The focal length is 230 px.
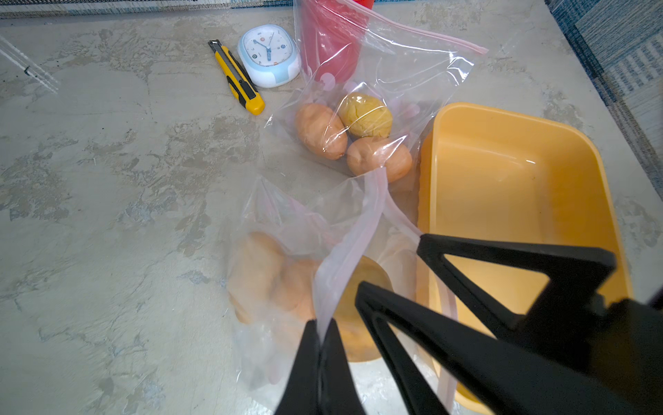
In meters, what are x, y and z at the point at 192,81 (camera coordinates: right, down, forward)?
(-0.219, -0.194, 0.397)

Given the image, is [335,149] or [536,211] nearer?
[335,149]

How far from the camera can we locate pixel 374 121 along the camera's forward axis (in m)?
0.326

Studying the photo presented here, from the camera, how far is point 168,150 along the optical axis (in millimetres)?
357

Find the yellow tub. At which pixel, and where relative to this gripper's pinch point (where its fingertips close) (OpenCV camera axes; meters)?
(502, 114), offset (0.265, -0.168, 0.241)

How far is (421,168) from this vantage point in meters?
0.345

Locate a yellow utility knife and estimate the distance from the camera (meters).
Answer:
[237,73], 0.392 meters

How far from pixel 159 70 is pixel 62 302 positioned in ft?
1.146

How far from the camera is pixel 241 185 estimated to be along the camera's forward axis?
351 millimetres

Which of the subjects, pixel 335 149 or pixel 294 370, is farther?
pixel 335 149

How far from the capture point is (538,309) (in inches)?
4.39

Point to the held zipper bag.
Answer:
(287, 223)

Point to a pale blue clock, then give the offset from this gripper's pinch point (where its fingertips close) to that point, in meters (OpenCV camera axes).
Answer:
(269, 55), offset (-0.086, -0.281, 0.296)

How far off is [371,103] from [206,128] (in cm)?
26.0

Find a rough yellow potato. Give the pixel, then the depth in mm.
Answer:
(365, 114), 328 mm

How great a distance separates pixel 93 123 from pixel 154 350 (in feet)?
1.083

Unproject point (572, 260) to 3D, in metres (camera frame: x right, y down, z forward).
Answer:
(0.109, 0.024, 0.100)

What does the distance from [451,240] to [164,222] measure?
0.351 m

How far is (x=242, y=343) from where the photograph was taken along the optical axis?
11.46 inches

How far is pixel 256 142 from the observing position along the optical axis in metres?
0.374

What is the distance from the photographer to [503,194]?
15.02 inches

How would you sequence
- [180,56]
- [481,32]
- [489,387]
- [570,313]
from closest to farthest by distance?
[489,387] < [570,313] < [180,56] < [481,32]
